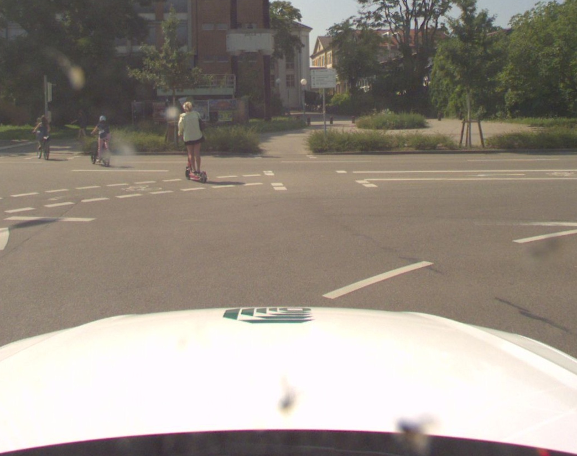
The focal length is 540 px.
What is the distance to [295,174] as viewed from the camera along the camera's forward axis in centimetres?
1418

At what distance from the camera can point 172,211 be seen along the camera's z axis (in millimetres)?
8770

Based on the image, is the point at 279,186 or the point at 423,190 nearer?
the point at 423,190

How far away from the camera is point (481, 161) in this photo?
1614cm

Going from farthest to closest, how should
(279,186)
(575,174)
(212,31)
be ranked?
(212,31) > (575,174) > (279,186)

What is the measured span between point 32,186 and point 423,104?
1771 inches

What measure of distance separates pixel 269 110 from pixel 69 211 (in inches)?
1228

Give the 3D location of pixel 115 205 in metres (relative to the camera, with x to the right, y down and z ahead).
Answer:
(-3.07, -0.41, 9.51)

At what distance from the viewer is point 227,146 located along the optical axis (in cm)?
2181

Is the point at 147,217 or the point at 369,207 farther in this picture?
the point at 369,207

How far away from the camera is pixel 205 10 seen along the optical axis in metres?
56.4

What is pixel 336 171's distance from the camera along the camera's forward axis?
14.9 metres

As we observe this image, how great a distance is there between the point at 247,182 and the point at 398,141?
1136 centimetres

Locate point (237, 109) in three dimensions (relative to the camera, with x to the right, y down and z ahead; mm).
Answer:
(-3253, -7291, 32958)

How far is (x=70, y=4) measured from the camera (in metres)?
33.1

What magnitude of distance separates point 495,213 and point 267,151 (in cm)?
1467

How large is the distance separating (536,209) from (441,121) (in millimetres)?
30388

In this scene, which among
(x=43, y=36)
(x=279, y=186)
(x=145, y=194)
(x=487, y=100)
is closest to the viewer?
(x=145, y=194)

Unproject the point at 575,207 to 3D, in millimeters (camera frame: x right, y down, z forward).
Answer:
(4430, -363, 8723)

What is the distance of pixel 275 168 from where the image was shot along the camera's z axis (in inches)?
623

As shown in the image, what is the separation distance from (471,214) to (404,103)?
4579cm

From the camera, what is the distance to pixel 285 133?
98.5ft

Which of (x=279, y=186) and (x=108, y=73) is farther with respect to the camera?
(x=108, y=73)
